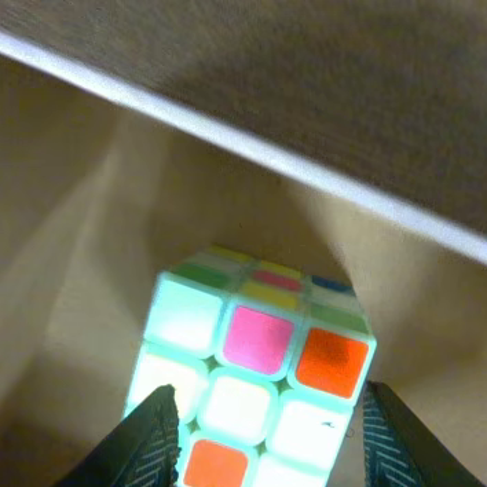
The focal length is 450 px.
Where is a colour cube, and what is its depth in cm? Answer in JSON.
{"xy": [259, 343], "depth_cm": 11.1}
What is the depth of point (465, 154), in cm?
15.6
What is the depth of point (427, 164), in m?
0.16
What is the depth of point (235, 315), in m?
0.11
